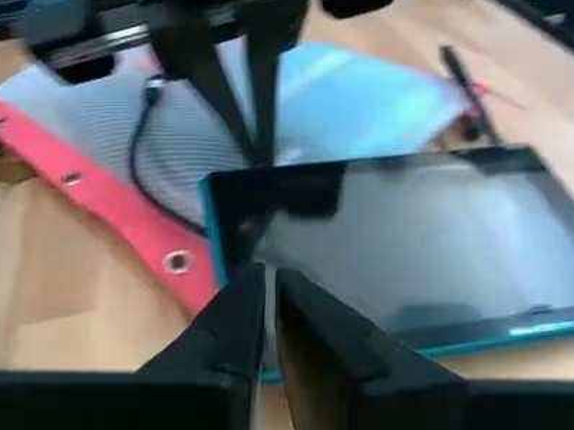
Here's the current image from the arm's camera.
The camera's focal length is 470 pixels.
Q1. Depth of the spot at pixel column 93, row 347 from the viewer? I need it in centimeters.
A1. 22.7 cm

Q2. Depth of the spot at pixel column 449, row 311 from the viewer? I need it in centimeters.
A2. 22.1 cm

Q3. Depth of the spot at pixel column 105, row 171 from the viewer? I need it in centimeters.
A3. 29.7 cm

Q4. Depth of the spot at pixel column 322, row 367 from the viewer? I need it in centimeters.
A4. 6.9 cm

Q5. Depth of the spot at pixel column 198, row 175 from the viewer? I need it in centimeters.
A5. 28.8 cm

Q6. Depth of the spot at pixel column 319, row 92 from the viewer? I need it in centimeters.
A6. 35.5 cm

